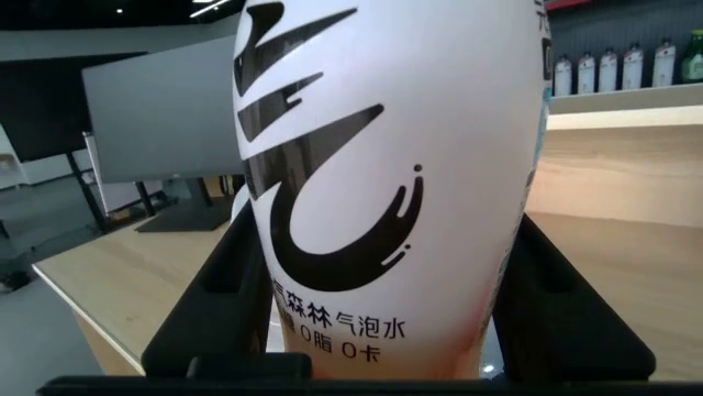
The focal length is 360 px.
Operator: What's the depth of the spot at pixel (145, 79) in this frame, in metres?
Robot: 0.808 metres.
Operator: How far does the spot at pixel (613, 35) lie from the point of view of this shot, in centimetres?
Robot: 163.2 centimetres.
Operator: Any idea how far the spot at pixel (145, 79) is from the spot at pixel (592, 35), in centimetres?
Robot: 190.0 centimetres.
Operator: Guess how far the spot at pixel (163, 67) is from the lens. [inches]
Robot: 31.1 inches.
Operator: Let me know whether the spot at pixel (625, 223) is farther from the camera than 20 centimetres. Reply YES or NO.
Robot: YES.
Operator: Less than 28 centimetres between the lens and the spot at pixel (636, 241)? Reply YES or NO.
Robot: NO.
